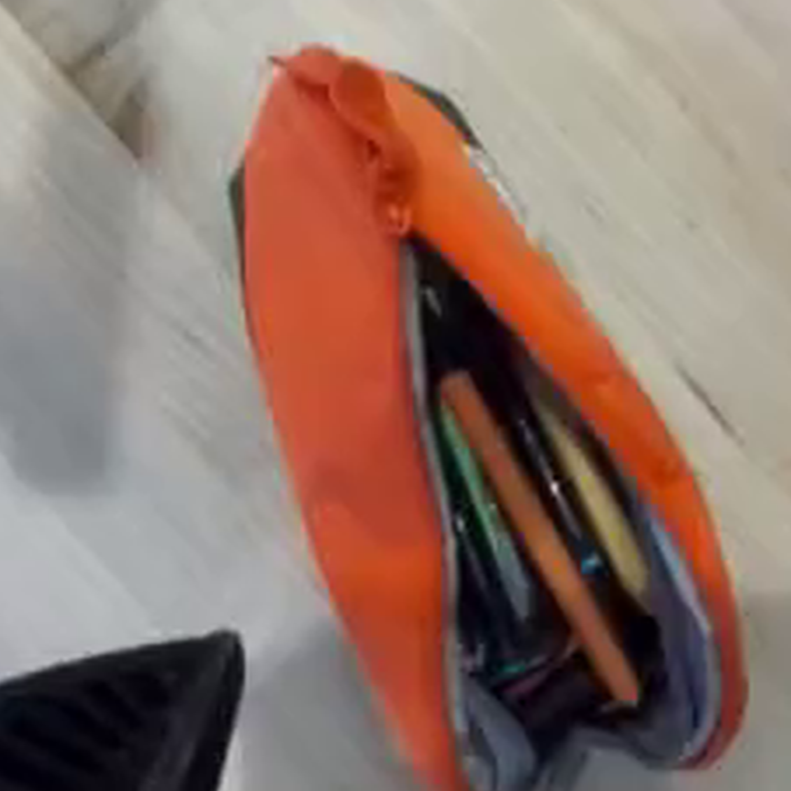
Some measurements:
The width of the bag at (376,470) is 10.0 centimetres.
The camera is separated from the bag at (376,470) by 33.2 centimetres.
Taking its longest dimension, the bag at (376,470) measures about 21.3 centimetres.
